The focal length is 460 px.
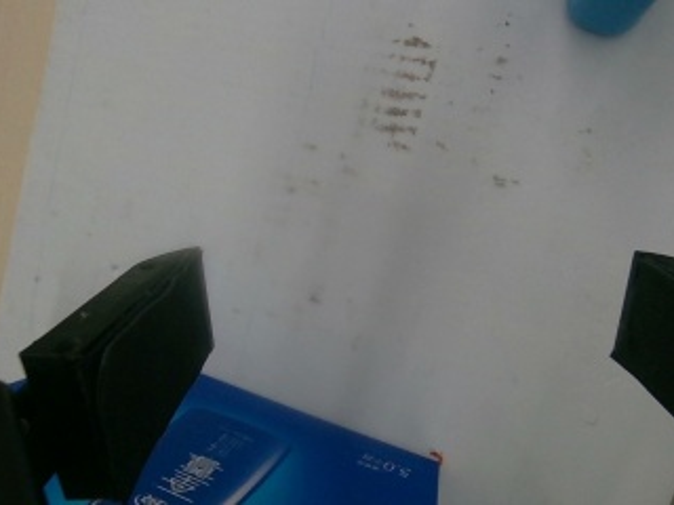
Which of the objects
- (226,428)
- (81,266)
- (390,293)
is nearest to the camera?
(226,428)

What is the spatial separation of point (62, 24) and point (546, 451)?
0.453m

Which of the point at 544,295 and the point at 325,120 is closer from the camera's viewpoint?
the point at 544,295

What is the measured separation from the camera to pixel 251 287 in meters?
0.326

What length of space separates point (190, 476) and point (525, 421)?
20.3cm

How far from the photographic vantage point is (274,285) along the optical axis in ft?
1.056

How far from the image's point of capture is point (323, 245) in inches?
12.27

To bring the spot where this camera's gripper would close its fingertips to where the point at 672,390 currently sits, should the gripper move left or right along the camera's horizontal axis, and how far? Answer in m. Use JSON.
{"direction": "right", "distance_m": 0.041}

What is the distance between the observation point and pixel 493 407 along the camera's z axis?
29.2cm

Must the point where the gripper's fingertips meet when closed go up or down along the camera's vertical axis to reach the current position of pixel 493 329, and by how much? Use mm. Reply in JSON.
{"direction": "down", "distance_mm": 42}

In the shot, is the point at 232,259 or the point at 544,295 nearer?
the point at 544,295

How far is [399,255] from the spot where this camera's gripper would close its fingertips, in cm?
18.9

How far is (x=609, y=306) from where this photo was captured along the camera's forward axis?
27.2 cm

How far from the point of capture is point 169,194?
13.24 inches

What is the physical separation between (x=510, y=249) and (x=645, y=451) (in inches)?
5.99

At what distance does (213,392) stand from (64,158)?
0.684ft

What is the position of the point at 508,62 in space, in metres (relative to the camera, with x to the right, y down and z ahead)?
(0.107, -0.119, 0.276)

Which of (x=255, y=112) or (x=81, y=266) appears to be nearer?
(x=255, y=112)

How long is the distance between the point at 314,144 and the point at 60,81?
20.3 cm

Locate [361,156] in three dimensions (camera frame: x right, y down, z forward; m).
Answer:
(0.017, -0.063, 0.302)

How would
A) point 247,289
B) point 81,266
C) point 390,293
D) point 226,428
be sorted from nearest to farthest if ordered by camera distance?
1. point 226,428
2. point 390,293
3. point 247,289
4. point 81,266

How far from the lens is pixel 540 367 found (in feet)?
0.930

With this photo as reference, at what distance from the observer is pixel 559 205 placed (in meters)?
0.275

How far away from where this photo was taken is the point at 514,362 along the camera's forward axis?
11.30 inches

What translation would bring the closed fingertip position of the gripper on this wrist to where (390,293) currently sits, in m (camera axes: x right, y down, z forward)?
(0.019, 0.020, 0.190)

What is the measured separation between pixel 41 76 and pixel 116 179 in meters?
0.102

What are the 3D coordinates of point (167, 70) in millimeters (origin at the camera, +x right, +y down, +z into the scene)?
(-119, -129, 331)
